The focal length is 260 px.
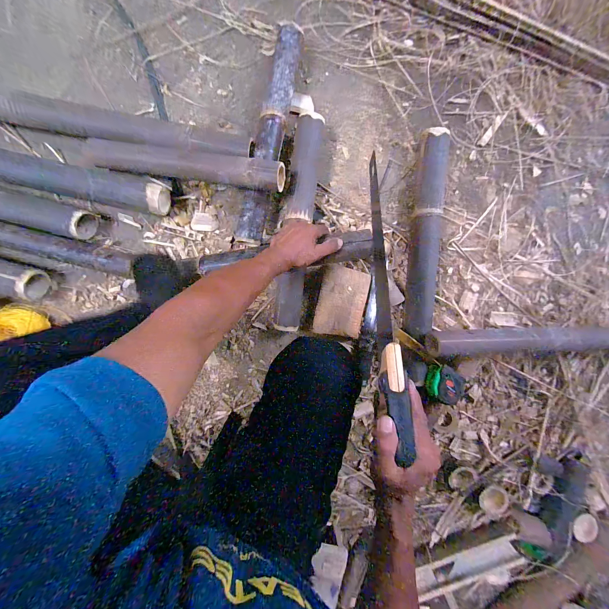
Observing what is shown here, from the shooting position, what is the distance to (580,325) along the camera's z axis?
26.88 inches

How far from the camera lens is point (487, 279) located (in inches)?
26.53

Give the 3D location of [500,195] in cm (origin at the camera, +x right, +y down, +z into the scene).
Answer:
(51.2, -28.6, 67.3)

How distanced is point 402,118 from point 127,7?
68.9 centimetres

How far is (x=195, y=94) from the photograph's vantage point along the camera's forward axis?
2.005 feet

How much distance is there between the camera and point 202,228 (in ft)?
2.053

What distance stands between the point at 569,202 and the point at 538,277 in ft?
0.689

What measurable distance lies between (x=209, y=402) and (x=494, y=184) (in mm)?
922

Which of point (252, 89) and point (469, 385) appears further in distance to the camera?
point (469, 385)

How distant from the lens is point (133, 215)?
62.6 cm

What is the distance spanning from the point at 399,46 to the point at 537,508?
1.231 meters

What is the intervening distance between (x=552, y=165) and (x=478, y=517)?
0.936 m

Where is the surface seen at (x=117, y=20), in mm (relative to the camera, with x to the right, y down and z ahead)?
(-430, -652, 590)

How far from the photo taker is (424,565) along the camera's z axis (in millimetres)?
664

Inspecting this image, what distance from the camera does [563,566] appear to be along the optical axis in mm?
676

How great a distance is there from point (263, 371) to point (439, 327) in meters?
0.468

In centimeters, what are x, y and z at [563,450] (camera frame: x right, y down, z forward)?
(70.5, 39.9, 70.1)

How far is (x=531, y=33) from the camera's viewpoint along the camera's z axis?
59.9cm

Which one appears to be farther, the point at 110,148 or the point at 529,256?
the point at 529,256

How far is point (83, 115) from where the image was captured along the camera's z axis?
22.47 inches
